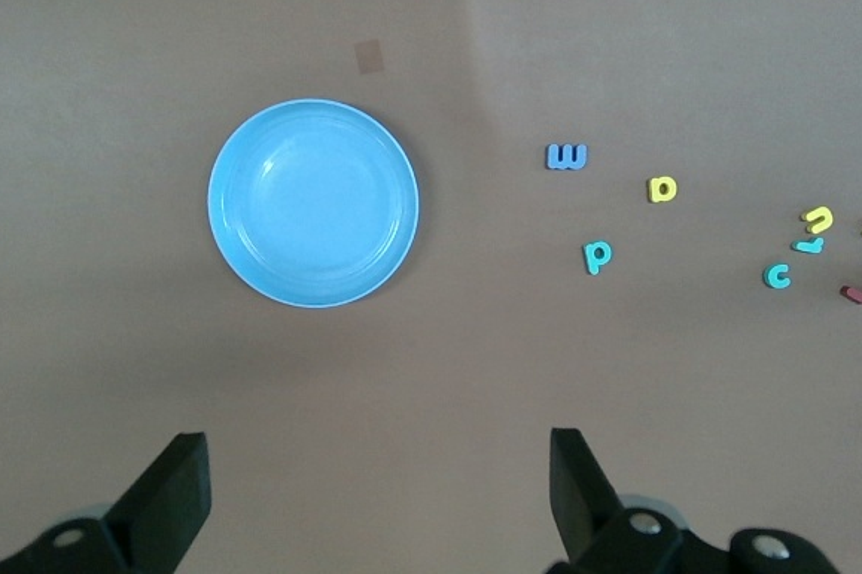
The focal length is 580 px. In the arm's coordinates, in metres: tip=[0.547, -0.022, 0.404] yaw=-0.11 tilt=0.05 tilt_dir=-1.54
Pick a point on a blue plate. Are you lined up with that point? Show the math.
Blue plate: at (313, 186)
Spot straight below the gripper: (405, 231)
Error right in the picture ≈ -0.087 m
Error up in the picture ≈ 0.044 m
Picture right, in the arm's axes = (cos(yaw), sin(yaw)) = (cos(-0.11), sin(-0.11)) = (0.994, -0.110)
Picture up, in the arm's axes = (-sin(yaw), cos(yaw)) = (0.110, 0.994)
Move = error right × picture right + error up × picture up = -0.087 × (0.994, -0.110) + 0.044 × (0.110, 0.994) = (-0.082, 0.053) m
Target = tip + move = (0.547, -0.022) + (-0.082, 0.053) = (0.465, 0.031) m
Length of the move = √((-0.082)² + 0.053²) = 0.098 m
Lined up (within 0.02 m)? 0.098 ≥ 0.02, so no
